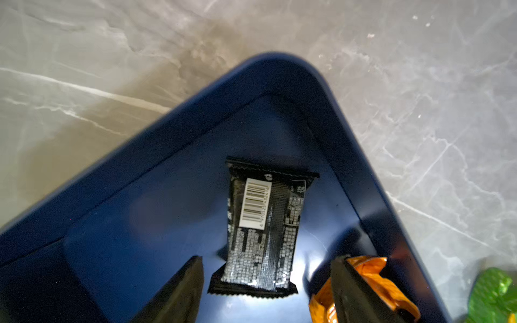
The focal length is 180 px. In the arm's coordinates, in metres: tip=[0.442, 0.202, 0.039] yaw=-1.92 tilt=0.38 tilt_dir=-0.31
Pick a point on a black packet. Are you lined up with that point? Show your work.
Black packet: at (262, 220)
Where the gripper would land: (263, 250)
Offset right in the picture ≈ 0.000 m
Offset up in the picture ≈ 0.017 m
Picture right, in the arm's axes = (cos(yaw), sin(yaw)) = (cos(-1.92), sin(-1.92)) = (-0.342, -0.940)
Picture up, in the arm's axes = (-sin(yaw), cos(yaw)) = (0.940, -0.342)
Move = offset right × picture right + offset up × picture up = 0.000 × (-0.342, -0.940) + 0.017 × (0.940, -0.342) = (0.016, -0.006) m
Goal = tip + move = (0.442, 0.202) + (0.016, -0.006) = (0.458, 0.196) m
Length of the move = √(0.016² + (-0.006)²) = 0.017 m
Lined up (within 0.02 m)? 0.017 < 0.02, so yes
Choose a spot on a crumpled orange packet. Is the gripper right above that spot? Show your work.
Crumpled orange packet: at (374, 276)
Where the gripper would land: (263, 250)
Offset right in the picture ≈ 0.070 m
Offset up in the picture ≈ -0.017 m
Picture right, in the arm's axes = (cos(yaw), sin(yaw)) = (cos(-1.92), sin(-1.92)) = (-0.342, -0.940)
Picture up, in the arm's axes = (-sin(yaw), cos(yaw)) = (0.940, -0.342)
Move = offset right × picture right + offset up × picture up = 0.070 × (-0.342, -0.940) + (-0.017) × (0.940, -0.342) = (-0.040, -0.060) m
Goal = tip + move = (0.442, 0.202) + (-0.040, -0.060) = (0.402, 0.142) m
Length of the move = √((-0.040)² + (-0.060)²) = 0.072 m
Lined up (within 0.02 m)? 0.072 ≥ 0.02, so no
